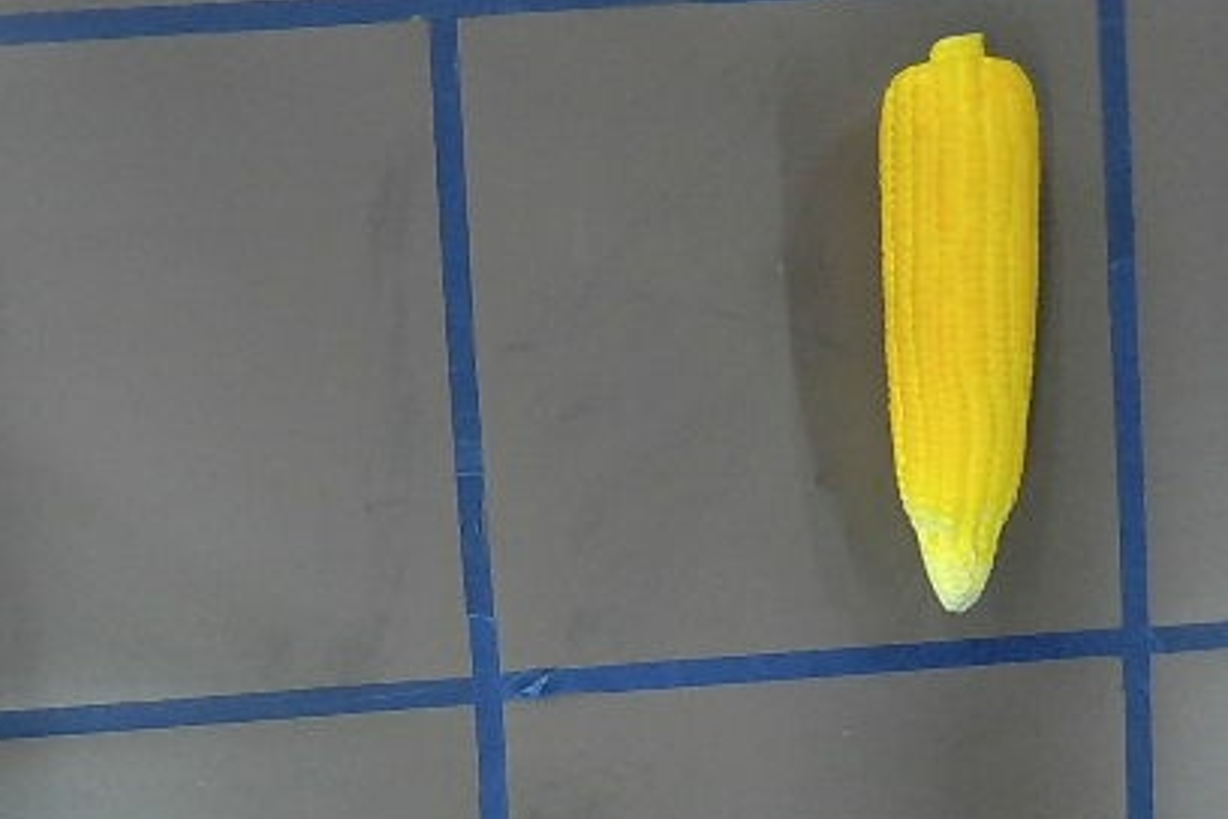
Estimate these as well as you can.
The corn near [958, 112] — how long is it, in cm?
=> Estimated 18.8 cm.
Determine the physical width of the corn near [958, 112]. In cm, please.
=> 4.6 cm wide.
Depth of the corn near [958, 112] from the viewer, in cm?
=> Roughly 44.4 cm.
